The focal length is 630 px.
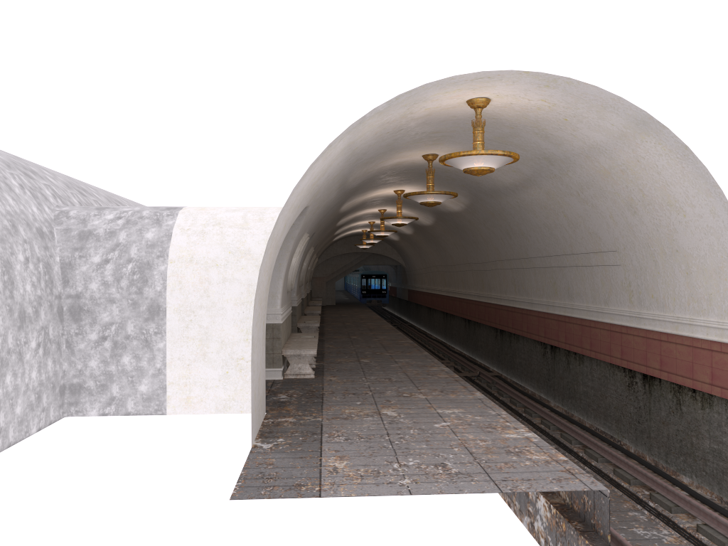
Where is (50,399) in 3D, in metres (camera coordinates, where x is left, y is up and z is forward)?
(3.82, -1.55, 7.68)

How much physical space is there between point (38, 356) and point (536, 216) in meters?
9.14

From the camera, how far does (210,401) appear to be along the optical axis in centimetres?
822

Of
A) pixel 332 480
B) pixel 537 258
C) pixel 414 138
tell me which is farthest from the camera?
pixel 537 258

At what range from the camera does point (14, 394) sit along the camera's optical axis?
22.3 ft

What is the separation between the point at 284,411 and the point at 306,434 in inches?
50.1

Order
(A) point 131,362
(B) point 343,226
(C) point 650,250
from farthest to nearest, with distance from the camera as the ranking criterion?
(B) point 343,226 > (C) point 650,250 > (A) point 131,362

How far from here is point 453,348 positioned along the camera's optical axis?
24.0 meters

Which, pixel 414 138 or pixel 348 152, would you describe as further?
pixel 414 138

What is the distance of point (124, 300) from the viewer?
8171mm

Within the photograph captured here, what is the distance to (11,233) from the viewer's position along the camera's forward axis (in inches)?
284

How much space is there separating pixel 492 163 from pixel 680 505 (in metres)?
4.61

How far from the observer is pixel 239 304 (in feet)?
27.1

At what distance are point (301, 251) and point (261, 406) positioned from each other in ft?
16.2

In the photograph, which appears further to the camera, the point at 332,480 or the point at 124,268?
the point at 124,268

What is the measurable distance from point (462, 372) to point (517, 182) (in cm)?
813

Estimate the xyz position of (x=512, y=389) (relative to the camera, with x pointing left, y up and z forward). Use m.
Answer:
(-3.66, -2.86, 15.51)

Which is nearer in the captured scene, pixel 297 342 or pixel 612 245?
pixel 612 245

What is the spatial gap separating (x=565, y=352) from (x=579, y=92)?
23.2ft

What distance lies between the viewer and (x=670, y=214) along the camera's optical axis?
26.7 ft

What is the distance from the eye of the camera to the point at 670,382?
9.02 metres

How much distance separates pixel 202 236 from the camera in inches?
336

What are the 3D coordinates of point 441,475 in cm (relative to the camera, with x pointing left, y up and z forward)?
(-70, -182, 566)
